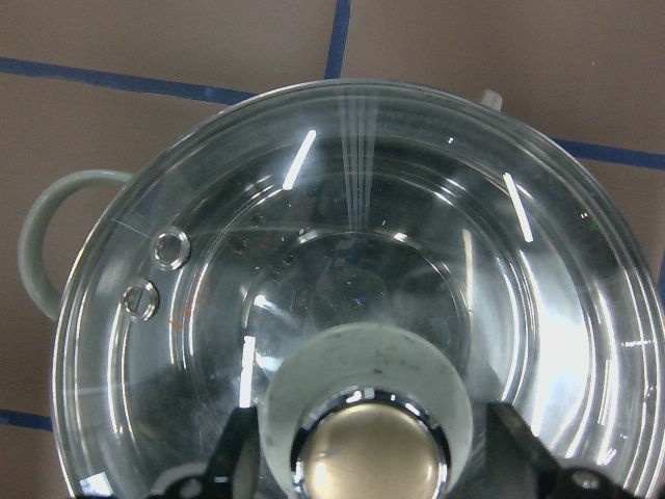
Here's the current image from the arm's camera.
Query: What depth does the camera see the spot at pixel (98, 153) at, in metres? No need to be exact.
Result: 0.32
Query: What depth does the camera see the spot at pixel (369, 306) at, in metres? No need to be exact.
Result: 0.24
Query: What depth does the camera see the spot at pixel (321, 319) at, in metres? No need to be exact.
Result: 0.23
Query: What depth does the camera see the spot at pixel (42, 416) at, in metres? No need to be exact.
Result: 0.33
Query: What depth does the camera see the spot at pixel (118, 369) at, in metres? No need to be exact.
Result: 0.20
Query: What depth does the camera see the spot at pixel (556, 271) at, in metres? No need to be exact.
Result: 0.20
